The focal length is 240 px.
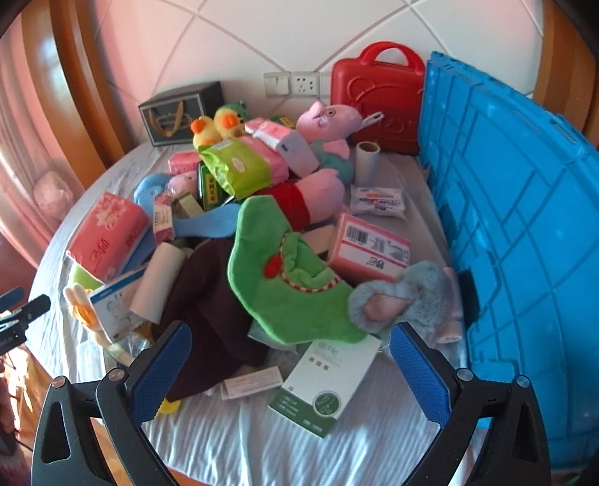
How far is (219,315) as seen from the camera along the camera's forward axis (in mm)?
248

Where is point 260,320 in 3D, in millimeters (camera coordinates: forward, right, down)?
(223, -38, 76)

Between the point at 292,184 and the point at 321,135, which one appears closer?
the point at 292,184

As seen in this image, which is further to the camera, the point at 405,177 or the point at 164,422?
the point at 405,177

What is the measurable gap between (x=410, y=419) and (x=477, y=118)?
1.225ft

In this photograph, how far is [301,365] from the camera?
0.247 meters

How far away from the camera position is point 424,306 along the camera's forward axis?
0.766 feet

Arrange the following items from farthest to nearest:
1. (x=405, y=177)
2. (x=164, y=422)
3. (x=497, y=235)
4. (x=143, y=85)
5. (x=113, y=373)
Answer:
(x=143, y=85), (x=405, y=177), (x=164, y=422), (x=497, y=235), (x=113, y=373)

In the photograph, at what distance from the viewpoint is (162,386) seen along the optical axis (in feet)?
0.228

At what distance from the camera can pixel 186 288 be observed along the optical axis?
0.258m

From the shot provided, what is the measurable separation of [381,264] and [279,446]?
266 mm

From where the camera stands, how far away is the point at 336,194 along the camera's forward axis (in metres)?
0.355

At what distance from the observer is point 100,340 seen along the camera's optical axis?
22.3 cm

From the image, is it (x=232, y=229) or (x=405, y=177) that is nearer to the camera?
(x=232, y=229)

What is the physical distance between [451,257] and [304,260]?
20.5cm

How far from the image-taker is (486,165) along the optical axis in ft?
0.626

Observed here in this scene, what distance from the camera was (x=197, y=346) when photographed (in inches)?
9.61

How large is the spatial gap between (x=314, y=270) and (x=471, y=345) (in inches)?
8.27

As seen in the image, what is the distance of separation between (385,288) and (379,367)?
11.6 centimetres

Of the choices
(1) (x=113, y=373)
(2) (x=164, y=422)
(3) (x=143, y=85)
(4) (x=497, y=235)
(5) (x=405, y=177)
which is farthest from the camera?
(3) (x=143, y=85)

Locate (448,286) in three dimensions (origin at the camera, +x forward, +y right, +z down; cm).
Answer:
(24.1, 17.6, 4.9)

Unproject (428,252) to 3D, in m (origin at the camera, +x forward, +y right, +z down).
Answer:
(0.356, 0.213, 0.014)

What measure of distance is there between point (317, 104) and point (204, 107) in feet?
1.227
